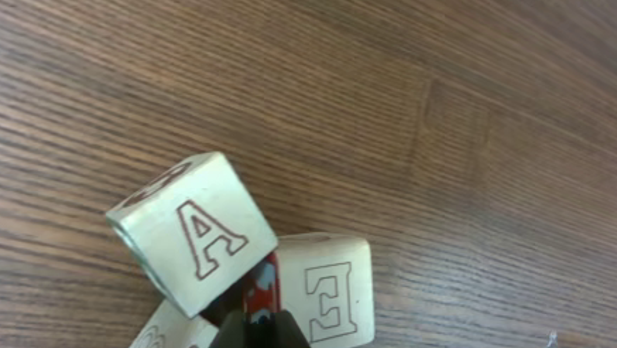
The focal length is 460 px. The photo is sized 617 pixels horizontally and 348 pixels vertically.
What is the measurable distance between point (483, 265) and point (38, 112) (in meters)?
0.180

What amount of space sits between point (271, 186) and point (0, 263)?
82 mm

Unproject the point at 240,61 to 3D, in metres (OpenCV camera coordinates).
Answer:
(-0.022, -0.037, 0.149)

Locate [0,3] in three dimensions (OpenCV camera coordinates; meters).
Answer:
(-0.082, -0.045, 0.114)

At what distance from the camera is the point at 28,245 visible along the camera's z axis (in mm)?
115

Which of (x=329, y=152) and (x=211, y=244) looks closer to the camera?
(x=211, y=244)

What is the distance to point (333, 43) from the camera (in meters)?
0.168

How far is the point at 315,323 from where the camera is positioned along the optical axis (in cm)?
12.5

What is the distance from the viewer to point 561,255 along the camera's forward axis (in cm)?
23.1

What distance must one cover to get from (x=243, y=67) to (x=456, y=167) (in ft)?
0.331

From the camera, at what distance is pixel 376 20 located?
17.9cm

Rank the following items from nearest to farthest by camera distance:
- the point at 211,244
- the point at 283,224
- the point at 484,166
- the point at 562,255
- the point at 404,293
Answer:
the point at 211,244
the point at 283,224
the point at 404,293
the point at 484,166
the point at 562,255

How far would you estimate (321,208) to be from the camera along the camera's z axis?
163mm

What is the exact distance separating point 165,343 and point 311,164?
0.250 feet

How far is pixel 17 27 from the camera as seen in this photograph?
4.55 inches

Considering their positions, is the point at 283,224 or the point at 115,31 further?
the point at 283,224

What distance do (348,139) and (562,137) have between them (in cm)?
12.7

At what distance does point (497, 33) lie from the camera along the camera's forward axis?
214mm

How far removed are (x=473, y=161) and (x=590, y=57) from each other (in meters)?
0.104

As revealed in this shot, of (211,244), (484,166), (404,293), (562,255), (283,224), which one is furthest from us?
(562,255)

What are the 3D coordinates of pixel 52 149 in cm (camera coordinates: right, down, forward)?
(-7.0, -0.7, 11.9)

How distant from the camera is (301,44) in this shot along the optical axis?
16.1 cm

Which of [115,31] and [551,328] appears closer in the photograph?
[115,31]
